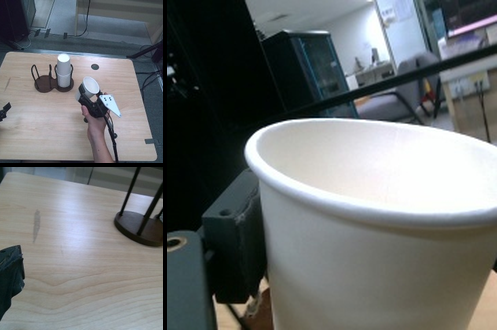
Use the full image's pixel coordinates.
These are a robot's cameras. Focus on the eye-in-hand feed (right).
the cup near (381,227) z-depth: 0.050 metres.
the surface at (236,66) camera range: 1.358 metres.
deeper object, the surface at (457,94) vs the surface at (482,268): The surface at (457,94).
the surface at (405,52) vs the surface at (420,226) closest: The surface at (420,226).
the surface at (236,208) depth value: 0.070 metres.
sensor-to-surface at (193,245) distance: 0.064 metres.
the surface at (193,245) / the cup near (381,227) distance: 0.040 metres.
